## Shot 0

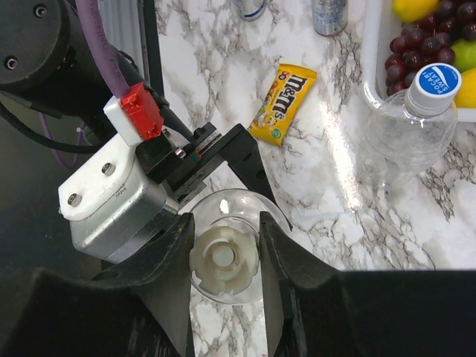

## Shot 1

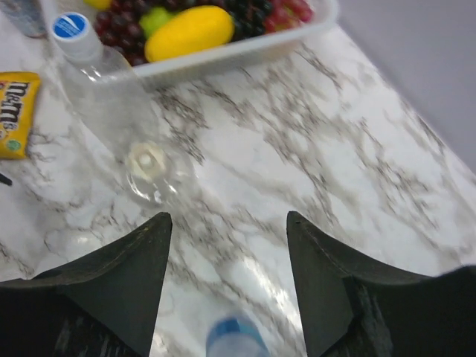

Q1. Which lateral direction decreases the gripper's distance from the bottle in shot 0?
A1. right

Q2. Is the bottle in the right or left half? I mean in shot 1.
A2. left

